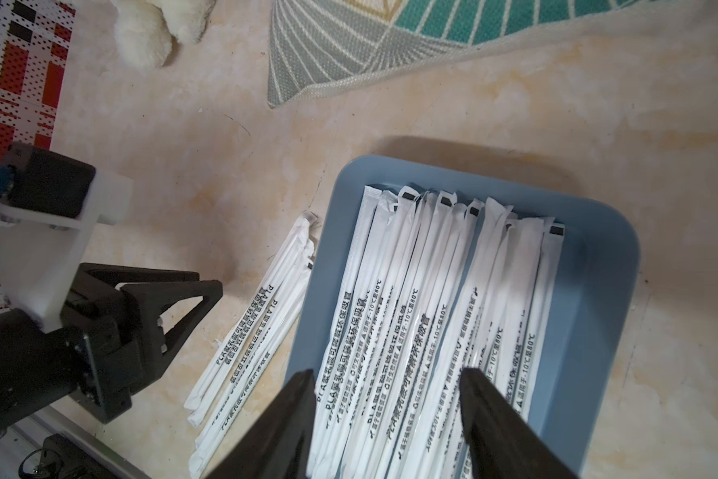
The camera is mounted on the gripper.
* **Euclidean distance to the pillow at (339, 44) from fingertips:** 158 mm
* **TCP correction for the shallow slate-blue plastic storage tray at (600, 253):** right by 134 mm, up by 5 mm
* **the shallow slate-blue plastic storage tray offset from the fingertips along pointing direction:** 86 mm
